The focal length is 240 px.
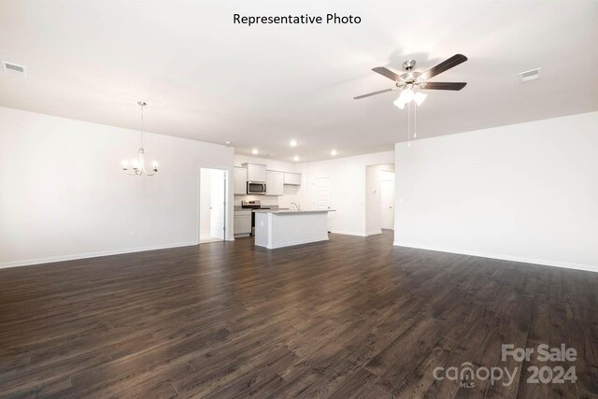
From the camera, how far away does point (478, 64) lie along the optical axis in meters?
2.83

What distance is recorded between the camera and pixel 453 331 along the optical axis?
2.35 m

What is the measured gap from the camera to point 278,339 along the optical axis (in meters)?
2.19

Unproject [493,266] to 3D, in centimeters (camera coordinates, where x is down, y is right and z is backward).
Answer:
(130, 378, -465)

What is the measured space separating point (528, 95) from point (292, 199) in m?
7.95

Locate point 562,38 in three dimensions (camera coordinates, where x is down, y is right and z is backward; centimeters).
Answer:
(-158, 260, -236)

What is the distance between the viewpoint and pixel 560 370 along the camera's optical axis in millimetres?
1844

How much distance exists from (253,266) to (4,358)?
119 inches

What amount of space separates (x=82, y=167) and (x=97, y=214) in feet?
3.34

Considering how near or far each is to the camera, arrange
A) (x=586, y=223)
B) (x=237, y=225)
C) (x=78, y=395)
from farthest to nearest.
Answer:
(x=237, y=225) → (x=586, y=223) → (x=78, y=395)

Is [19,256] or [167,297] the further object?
[19,256]

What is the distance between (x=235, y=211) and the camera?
8.39 metres

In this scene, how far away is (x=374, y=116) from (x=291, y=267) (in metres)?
3.26

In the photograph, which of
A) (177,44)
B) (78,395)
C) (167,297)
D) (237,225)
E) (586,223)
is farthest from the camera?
(237,225)

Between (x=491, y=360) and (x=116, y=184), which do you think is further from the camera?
(x=116, y=184)

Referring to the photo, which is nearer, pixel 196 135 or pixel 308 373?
pixel 308 373

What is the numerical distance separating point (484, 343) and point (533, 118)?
191 inches

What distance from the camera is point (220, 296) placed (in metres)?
3.14

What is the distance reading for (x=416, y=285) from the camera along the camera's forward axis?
3590mm

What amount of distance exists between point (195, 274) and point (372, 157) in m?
6.62

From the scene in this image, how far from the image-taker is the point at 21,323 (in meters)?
2.44

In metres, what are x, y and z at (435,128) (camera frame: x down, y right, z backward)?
(-1.61, 3.09, -5.42)

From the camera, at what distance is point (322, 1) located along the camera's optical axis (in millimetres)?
1950
